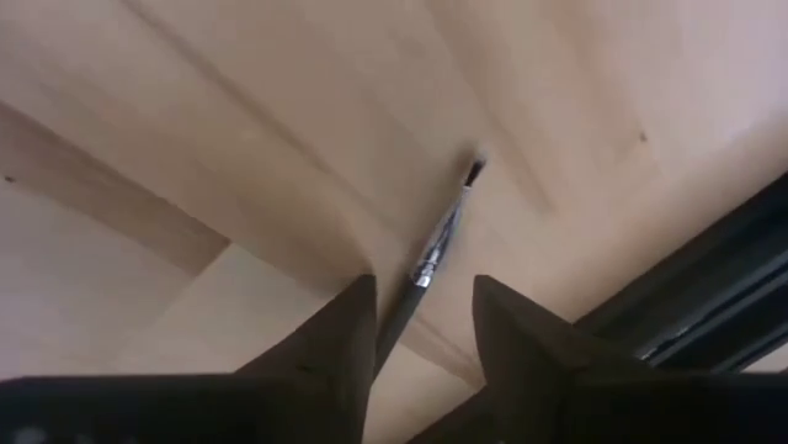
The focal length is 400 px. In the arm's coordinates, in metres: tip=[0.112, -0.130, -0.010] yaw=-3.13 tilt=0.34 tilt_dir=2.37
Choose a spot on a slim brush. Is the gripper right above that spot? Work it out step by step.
Slim brush: at (434, 252)
Where the gripper would land: (416, 265)
Gap right in the picture ≈ 0.005 m
Gap up in the picture ≈ 0.004 m
Picture right, in the arm's axes = (cos(yaw), sin(yaw)) = (cos(-3.13), sin(-3.13)) = (-1.000, -0.012)
Picture up, in the arm's axes = (-sin(yaw), cos(yaw)) = (0.012, -1.000)
Move = gap right × picture right + gap up × picture up = 0.005 × (-1.000, -0.012) + 0.004 × (0.012, -1.000) = (-0.005, -0.004) m
Goal = tip + move = (0.112, -0.130) + (-0.005, -0.004) = (0.107, -0.134) m
Length of the move = √((-0.005)² + (-0.004)²) = 0.006 m
Lined up (within 0.02 m)? 0.006 < 0.02, so yes
